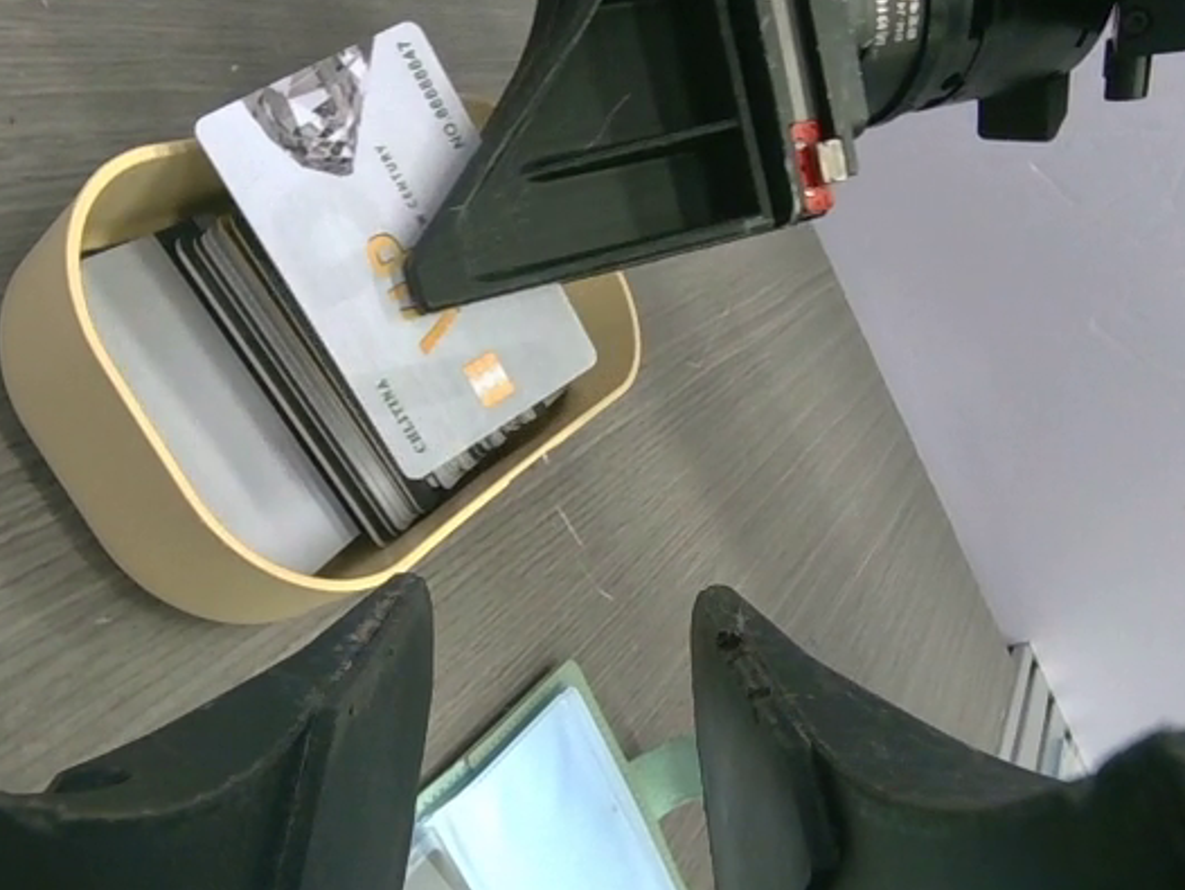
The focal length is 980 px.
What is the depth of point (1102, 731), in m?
0.69
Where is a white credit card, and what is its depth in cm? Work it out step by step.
Location: (339, 152)
Opposite edges: (304, 73), (495, 429)
Size in pixels = √((495 − 304)² + (429 − 73)²) = 404 px
Physical size ≈ 8.4 cm
Depth = focal length × physical size / size in pixels = 980 × 8.4 / 404 = 20.4 cm
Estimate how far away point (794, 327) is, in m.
0.55
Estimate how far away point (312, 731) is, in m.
0.09
